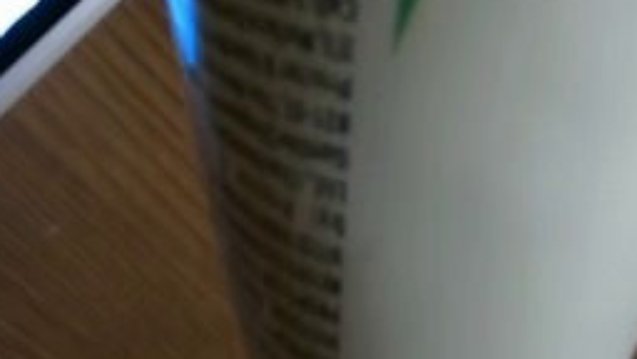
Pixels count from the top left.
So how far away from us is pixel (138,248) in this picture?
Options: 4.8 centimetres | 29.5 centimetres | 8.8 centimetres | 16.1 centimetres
29.5 centimetres
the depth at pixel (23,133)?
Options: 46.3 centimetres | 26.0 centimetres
26.0 centimetres
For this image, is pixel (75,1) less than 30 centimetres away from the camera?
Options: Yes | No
Yes
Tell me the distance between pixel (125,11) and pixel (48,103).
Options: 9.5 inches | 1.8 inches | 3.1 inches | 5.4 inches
1.8 inches
